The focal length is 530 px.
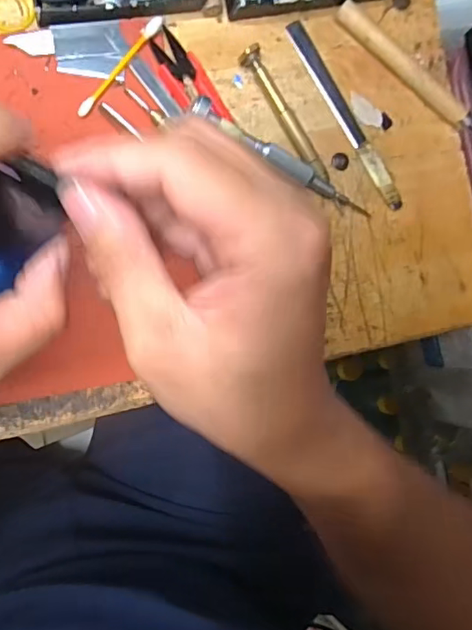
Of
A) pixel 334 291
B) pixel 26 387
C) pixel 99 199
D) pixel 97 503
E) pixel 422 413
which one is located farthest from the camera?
pixel 422 413

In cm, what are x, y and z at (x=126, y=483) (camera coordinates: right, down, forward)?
(-10.8, 16.4, 48.7)

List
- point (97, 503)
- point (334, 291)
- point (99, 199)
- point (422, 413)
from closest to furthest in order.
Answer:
point (99, 199)
point (334, 291)
point (97, 503)
point (422, 413)

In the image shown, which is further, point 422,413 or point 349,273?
point 422,413

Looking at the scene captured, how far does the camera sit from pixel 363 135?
36.1cm

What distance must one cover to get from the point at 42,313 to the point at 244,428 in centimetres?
8.6

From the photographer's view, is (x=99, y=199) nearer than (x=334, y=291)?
Yes

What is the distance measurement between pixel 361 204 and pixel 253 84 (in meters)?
0.10

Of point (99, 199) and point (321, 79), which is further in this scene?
point (321, 79)

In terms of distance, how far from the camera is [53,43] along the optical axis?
11.69 inches

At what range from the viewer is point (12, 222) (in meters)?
0.20

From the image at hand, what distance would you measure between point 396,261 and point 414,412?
0.24 m

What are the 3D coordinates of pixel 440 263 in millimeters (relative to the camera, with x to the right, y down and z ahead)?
(123, -29, 374)

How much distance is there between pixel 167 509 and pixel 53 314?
32.4 cm

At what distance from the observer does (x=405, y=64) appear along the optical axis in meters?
0.36

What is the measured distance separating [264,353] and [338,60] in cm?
25.6

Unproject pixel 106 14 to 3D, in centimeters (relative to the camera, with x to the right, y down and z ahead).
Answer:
(-7.5, -16.6, 30.2)

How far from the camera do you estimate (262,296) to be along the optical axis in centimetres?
16.8

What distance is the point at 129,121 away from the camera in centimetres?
30.5

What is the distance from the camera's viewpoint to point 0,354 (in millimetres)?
184

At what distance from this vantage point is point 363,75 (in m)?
0.37

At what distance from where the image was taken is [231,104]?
0.34 m

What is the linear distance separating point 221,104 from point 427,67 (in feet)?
0.45
